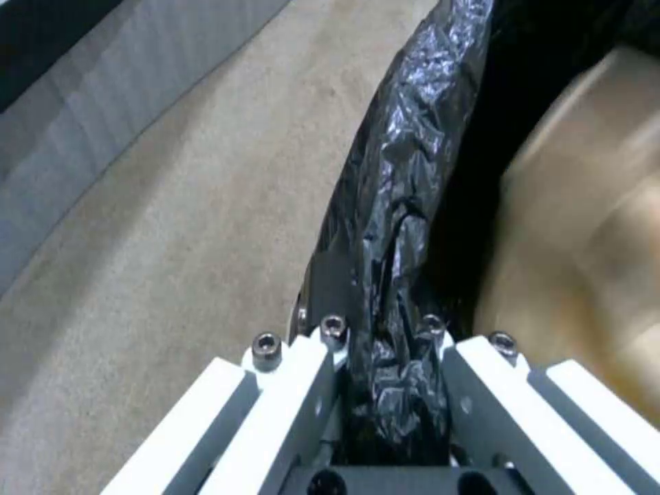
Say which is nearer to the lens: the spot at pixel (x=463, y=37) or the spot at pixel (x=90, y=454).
spot at pixel (x=463, y=37)
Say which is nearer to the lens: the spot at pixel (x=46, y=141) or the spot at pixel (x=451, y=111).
spot at pixel (x=451, y=111)
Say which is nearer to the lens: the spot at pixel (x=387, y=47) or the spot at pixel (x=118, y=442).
spot at pixel (x=118, y=442)
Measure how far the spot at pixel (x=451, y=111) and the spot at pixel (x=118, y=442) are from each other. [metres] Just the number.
0.466
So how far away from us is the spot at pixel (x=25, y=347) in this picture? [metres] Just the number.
0.437
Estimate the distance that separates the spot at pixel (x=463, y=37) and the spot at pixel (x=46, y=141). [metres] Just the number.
0.547
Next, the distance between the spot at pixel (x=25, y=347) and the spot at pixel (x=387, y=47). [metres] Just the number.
0.786
